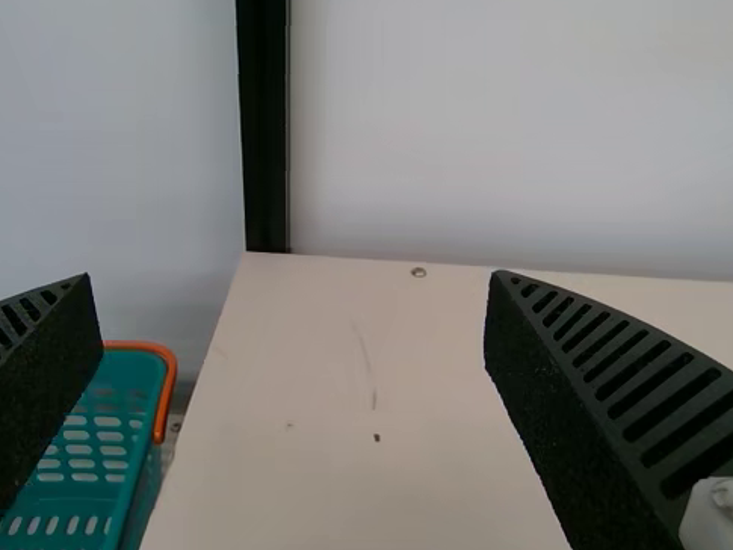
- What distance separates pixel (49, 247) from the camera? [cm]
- Roughly 60.0 centimetres
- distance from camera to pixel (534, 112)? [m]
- Roughly 0.549 metres
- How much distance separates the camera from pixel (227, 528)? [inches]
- Roughly 12.8 inches
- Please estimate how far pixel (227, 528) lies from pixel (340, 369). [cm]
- Roughly 14.7 centimetres
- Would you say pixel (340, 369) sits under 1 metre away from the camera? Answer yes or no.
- Yes
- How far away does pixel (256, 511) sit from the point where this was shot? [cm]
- Roughly 33.6 centimetres
